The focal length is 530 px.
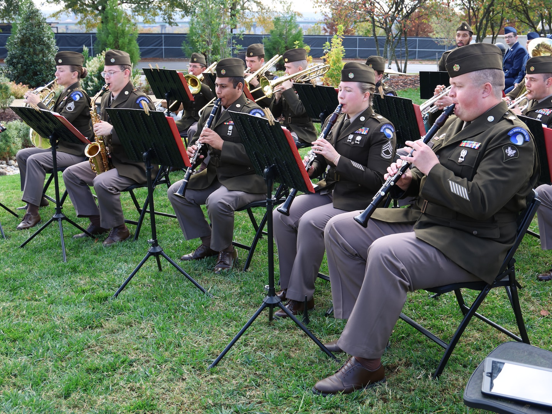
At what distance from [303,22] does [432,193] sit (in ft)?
206

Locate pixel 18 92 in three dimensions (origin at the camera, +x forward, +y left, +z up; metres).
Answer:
(13.78, 6.69, 2.96)

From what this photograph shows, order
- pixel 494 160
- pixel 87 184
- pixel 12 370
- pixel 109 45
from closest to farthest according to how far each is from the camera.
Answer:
pixel 494 160 < pixel 12 370 < pixel 87 184 < pixel 109 45

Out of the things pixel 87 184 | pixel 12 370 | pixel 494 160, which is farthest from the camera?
pixel 87 184

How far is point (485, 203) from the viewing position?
2.74 m

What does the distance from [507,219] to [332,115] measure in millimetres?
1662

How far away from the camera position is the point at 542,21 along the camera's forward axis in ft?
59.4

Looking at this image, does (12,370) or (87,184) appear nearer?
(12,370)

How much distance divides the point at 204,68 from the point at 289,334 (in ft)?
19.5

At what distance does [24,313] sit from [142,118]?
1.77 m

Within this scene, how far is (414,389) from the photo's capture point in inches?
119

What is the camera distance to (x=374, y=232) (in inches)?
133

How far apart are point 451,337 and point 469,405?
4.99 ft

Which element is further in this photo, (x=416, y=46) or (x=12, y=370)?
(x=416, y=46)

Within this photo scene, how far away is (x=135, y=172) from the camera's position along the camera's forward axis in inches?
219

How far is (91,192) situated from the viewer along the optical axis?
19.2 feet

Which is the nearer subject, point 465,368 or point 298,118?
point 465,368

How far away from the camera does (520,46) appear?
30.1 feet

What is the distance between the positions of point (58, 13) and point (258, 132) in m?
26.4

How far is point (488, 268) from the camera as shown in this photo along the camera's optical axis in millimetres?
2917

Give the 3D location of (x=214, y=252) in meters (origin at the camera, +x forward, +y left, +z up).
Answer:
(5.19, 0.60, -0.45)

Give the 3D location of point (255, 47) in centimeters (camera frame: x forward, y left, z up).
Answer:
(742, 29, 224)

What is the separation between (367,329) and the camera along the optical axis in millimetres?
2876
